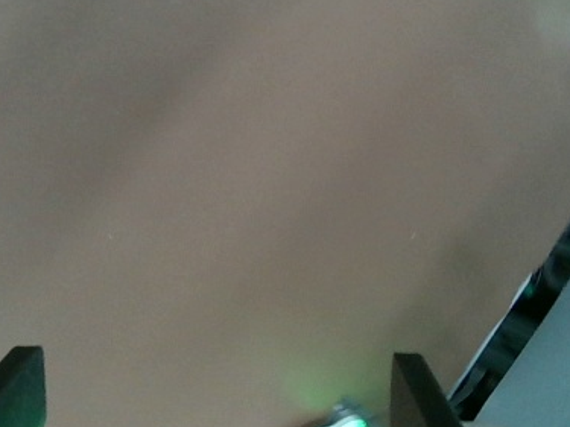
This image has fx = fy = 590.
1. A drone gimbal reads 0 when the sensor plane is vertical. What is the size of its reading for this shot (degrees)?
48
